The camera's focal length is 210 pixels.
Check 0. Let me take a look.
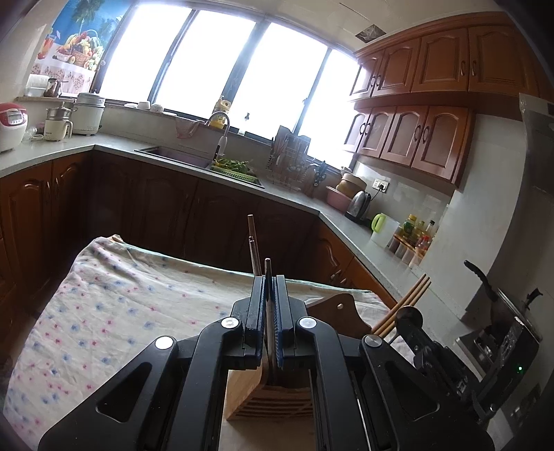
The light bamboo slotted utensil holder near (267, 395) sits 142 millimetres from the camera.
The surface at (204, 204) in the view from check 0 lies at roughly 1139 millimetres from the camera.
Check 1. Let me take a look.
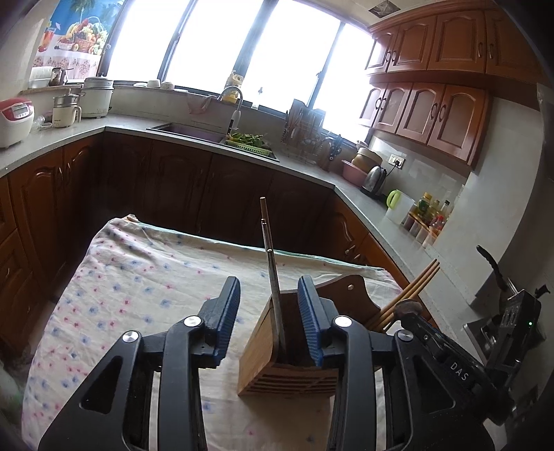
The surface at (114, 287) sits 270 millimetres from the camera.
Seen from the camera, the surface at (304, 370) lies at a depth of 162 millimetres.
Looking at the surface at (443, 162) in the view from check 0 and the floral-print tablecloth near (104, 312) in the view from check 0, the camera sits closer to the floral-print tablecloth near (104, 312) in the view from check 0.
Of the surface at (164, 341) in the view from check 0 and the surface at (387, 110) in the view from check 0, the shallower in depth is the surface at (164, 341) in the view from check 0.
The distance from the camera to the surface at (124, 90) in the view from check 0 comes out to 1324 millimetres.
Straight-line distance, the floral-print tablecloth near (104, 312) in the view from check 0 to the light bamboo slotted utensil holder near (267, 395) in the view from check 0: 260 millimetres.
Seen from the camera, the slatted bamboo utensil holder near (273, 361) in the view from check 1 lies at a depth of 150 millimetres.
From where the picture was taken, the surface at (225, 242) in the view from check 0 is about 1257 millimetres away.
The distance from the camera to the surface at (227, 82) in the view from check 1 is 1315 millimetres.
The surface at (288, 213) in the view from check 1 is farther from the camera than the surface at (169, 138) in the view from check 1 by 301 millimetres.
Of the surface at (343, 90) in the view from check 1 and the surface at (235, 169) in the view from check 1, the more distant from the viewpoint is the surface at (343, 90) in the view from check 1.
